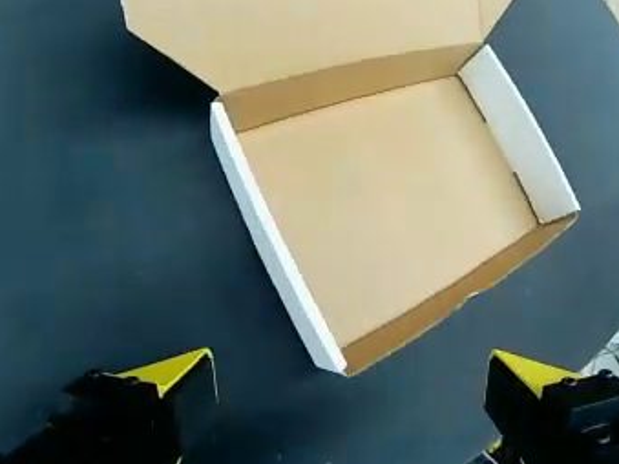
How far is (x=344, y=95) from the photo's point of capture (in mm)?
228

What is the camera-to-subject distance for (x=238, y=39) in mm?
165

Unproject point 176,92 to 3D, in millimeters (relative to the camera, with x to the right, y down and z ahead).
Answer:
(-82, -83, 212)

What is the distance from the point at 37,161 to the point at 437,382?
0.888 ft

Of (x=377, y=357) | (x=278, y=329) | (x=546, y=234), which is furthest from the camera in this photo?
(x=546, y=234)

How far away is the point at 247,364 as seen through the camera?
0.189 meters

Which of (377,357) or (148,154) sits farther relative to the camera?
(148,154)

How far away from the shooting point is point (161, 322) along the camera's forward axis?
184 millimetres

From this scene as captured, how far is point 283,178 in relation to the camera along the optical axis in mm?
213

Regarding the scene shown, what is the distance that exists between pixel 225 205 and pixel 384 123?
113mm

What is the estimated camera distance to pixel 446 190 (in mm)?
237

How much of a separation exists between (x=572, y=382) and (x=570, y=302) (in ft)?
0.764

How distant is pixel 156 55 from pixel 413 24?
161 millimetres

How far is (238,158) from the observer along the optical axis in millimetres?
172

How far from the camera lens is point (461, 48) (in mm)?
225

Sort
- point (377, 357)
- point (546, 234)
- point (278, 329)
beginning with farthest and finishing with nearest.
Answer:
point (546, 234), point (278, 329), point (377, 357)

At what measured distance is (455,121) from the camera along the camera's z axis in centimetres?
25.3

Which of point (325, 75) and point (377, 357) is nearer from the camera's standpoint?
point (377, 357)

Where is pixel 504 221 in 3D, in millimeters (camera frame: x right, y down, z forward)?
(135, -6, 244)

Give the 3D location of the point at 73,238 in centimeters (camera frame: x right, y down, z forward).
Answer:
(-12.8, 0.4, 18.1)

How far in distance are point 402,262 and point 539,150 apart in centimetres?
12.5

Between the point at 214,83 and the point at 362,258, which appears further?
the point at 362,258

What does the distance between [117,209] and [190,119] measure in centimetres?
6.6
